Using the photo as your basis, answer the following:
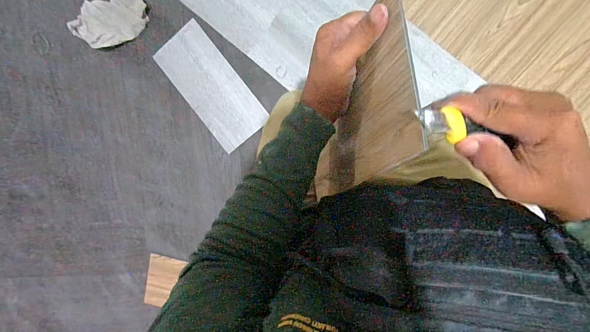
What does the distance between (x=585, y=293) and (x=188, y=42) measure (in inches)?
33.07

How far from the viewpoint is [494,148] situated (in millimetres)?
211

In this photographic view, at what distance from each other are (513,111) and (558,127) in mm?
29

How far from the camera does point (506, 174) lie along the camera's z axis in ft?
0.697

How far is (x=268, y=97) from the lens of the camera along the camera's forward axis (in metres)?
0.752

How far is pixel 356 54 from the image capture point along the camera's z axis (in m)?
0.269

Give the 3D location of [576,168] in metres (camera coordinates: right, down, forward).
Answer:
(0.206, 0.002, 0.212)

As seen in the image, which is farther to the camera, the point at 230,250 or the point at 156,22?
the point at 156,22

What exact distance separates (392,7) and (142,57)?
0.732 m

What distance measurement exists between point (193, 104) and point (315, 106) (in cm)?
55.7

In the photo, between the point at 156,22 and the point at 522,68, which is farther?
the point at 156,22

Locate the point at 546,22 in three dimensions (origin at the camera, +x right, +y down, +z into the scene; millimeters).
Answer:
(552, -315, 638)

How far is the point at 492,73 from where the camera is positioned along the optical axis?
2.181 feet

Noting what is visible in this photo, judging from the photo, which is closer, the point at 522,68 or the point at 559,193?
the point at 559,193

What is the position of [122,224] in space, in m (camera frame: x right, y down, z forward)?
(-0.488, 0.166, 0.822)

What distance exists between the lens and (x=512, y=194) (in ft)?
0.708

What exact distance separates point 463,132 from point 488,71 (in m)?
0.586

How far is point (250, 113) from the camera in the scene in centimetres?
75.6

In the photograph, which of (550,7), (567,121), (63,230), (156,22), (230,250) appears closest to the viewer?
(567,121)

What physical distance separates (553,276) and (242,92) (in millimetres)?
685

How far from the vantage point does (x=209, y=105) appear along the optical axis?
76.8 cm

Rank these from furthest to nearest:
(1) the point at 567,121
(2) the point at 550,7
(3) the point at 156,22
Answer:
(3) the point at 156,22
(2) the point at 550,7
(1) the point at 567,121

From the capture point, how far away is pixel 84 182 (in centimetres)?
83.8
